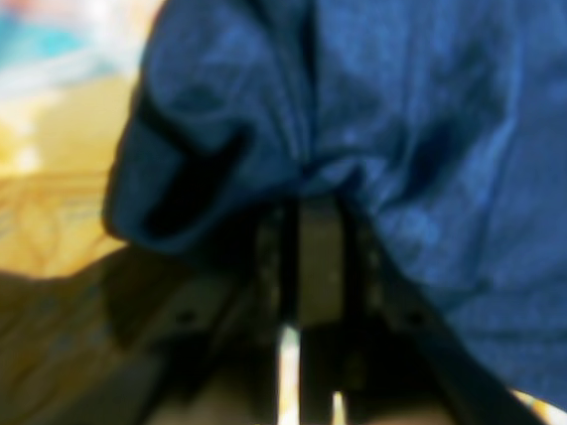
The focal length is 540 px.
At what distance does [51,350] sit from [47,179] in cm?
3.5

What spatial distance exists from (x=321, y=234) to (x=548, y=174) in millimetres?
77

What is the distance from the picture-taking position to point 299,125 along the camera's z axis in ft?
0.369

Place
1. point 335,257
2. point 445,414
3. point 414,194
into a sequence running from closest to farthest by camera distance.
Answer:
1. point 445,414
2. point 335,257
3. point 414,194

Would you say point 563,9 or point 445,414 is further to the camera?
point 563,9

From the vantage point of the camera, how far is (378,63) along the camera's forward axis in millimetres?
119

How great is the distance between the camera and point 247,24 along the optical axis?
109mm

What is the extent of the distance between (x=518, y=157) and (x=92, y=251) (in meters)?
0.106

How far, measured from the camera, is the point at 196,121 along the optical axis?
10.6 centimetres

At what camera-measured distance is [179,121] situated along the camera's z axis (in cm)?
10.6

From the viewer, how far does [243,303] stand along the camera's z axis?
3.56 inches

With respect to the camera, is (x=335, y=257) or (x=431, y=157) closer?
(x=335, y=257)

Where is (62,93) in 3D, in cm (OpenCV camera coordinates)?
(-4.2, -2.2, 10.9)

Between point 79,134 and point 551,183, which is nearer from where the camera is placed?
point 79,134

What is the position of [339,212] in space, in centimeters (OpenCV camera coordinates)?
(1.1, 0.0, 10.9)

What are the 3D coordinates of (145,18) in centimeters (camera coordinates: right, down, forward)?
(-2.6, -3.7, 11.0)

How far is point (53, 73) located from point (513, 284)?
0.118 metres

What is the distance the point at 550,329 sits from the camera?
143mm

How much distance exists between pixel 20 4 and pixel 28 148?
1.01 inches

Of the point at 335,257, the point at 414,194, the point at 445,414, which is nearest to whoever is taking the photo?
the point at 445,414

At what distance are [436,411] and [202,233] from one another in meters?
0.058

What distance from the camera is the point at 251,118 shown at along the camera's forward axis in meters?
0.109

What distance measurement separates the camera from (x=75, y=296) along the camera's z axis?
0.113 meters
